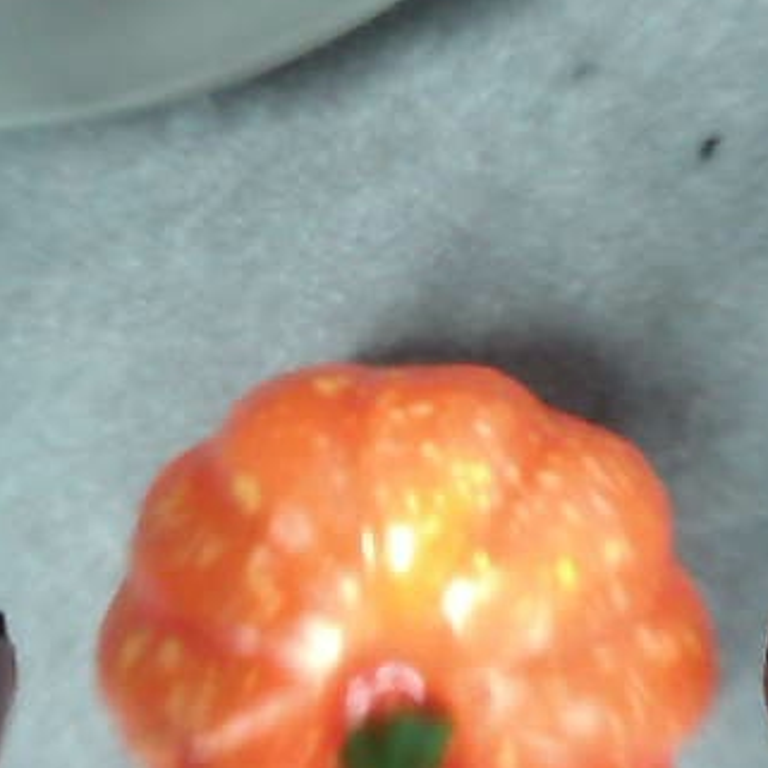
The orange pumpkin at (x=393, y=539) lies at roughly 12.5 cm from the camera.
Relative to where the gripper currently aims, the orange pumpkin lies 0.0 cm to the left and 1.6 cm up.
